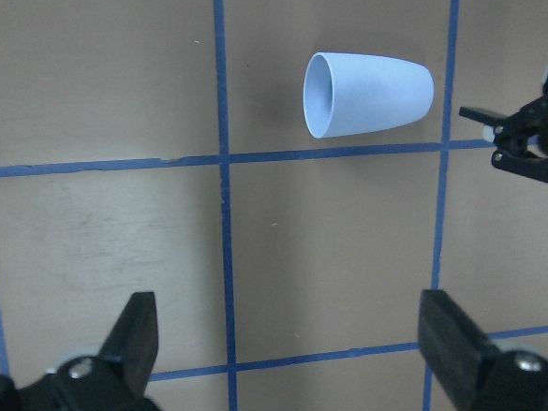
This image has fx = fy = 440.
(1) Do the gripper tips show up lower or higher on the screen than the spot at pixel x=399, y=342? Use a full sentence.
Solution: In the image, the gripper tips appear higher than the spot at pixel x=399, y=342.
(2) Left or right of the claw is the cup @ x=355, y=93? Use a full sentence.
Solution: The cup @ x=355, y=93 is positioned to the gripper's right.
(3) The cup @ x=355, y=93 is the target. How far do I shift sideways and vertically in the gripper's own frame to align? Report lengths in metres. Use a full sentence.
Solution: The alignment correction needed for the cup @ x=355, y=93 in the gripper's frame is 0.071m to the right and 0.079m up.
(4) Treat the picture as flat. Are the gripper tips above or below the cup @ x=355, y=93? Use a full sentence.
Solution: In the picture, the gripper tips are below the cup @ x=355, y=93.
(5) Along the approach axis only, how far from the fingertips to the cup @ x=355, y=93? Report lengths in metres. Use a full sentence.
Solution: The axial distance from the jaws to the cup @ x=355, y=93 is 0.254m.
